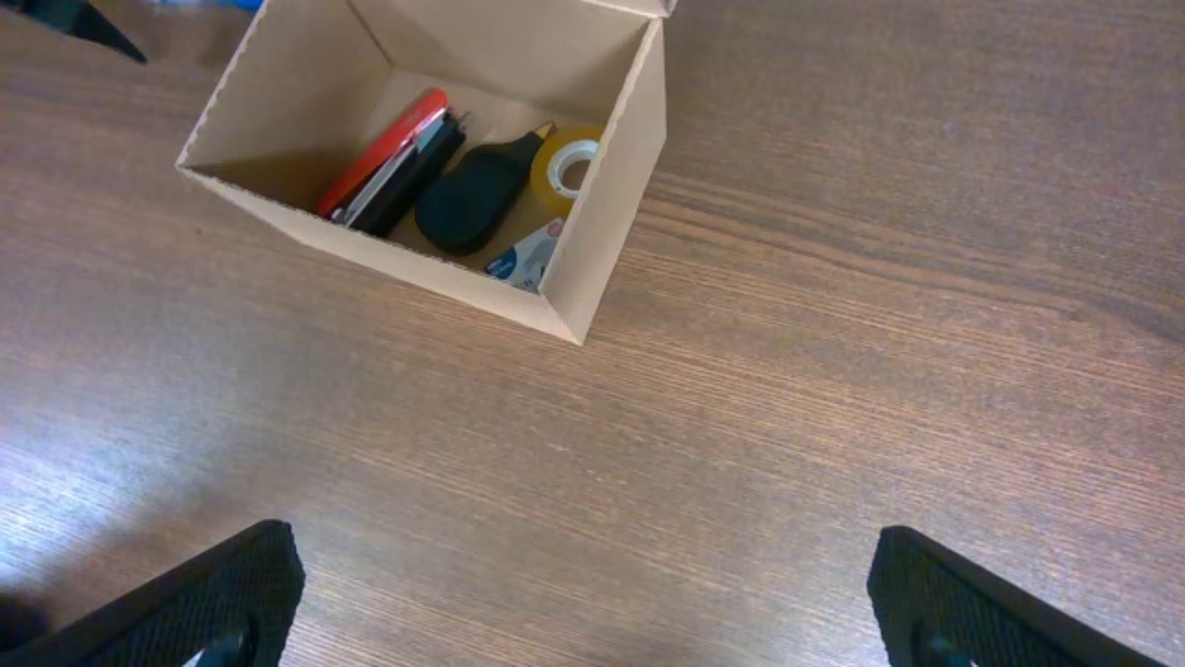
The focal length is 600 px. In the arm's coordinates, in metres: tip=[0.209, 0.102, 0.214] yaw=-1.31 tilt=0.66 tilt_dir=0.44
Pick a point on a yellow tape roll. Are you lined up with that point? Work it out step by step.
Yellow tape roll: at (569, 147)
Where the gripper would land if it went straight down: (648, 494)
Offset right in the image ≈ -0.040 m
Offset up in the image ≈ 0.190 m
Image right, in the arm's axes = (cos(yaw), sin(yaw)) = (cos(-1.31), sin(-1.31)) = (0.258, -0.966)
Image up, in the arm's axes = (-sin(yaw), cos(yaw)) = (0.966, 0.258)
Move = offset right × image right + offset up × image up = -0.040 × (0.258, -0.966) + 0.190 × (0.966, 0.258) = (0.173, 0.088) m
New position = tip + move = (0.209, 0.102) + (0.173, 0.088) = (0.382, 0.190) m
Length of the move = √(0.173² + 0.088²) = 0.194 m
Lined up (within 0.02 m)? 0.194 ≥ 0.02, so no
